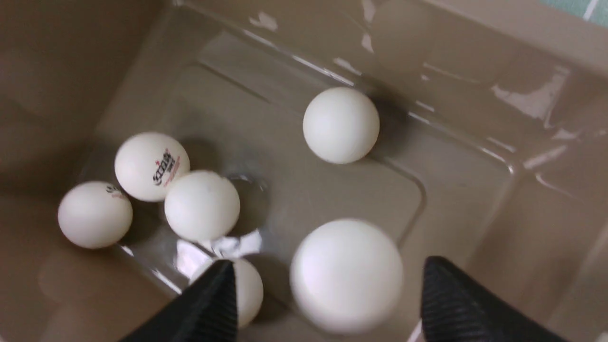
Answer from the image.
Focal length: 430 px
Q: At what distance from the camera does the point at [51, 277] appear in cm?
A: 23.6 cm
Q: I'd like the distance from the camera to the point at [163, 171]. (in cm)
A: 24.1 cm
Q: How much distance separates the camera from the point at [46, 259] in cm?
A: 24.8 cm
Q: Compute the depth of the point at [210, 154] in camera coordinates. (in cm)
A: 26.8 cm
Q: Tell me the distance from the camera to the point at [42, 271]. (in cm)
A: 23.6 cm
Q: In this image, is the point at [34, 284] over 40 cm away from the camera? True or false?
A: false
Q: Determine whether the point at [257, 137] is positioned at a distance of less than 10 cm from the camera. True or false?
A: false
